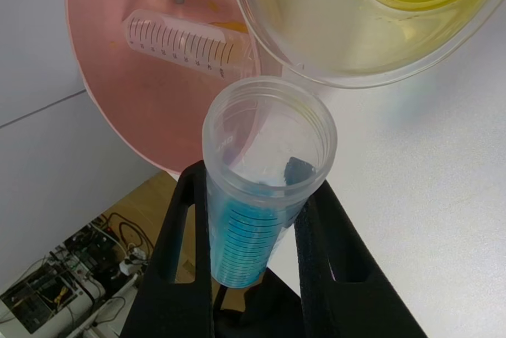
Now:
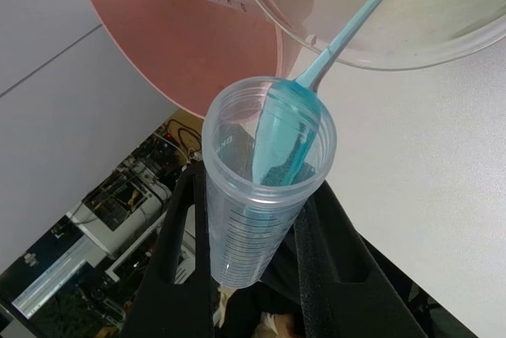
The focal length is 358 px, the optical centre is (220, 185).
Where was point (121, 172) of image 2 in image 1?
[51, 266]
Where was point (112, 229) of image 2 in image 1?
[30, 331]
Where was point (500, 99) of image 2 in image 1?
[431, 164]
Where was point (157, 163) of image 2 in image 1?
[92, 258]
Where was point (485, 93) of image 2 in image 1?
[419, 159]
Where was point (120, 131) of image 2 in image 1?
[68, 208]
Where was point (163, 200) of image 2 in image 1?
[95, 298]
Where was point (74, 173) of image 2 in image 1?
[9, 249]
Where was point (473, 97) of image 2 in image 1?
[410, 163]
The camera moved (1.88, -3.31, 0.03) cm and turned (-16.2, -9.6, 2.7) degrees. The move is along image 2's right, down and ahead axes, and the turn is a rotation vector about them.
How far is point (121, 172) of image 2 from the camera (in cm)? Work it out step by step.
Same point in image 1: (51, 266)
Lens distortion: small
Without the rotation = (51, 266) rotated by (16.2, 9.6, -2.7) degrees = (124, 167)
Disparity in y = 167 − 172 = -5 px, too small to triangulate
Depth by eye ≈ 272.9 cm
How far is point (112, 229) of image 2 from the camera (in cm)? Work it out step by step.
Same point in image 1: (30, 331)
Lens distortion: small
Without the rotation = (30, 331) rotated by (16.2, 9.6, -2.7) degrees = (115, 223)
Disparity in y = 223 − 229 = -6 px, too small to triangulate
Depth by eye ≈ 264.0 cm
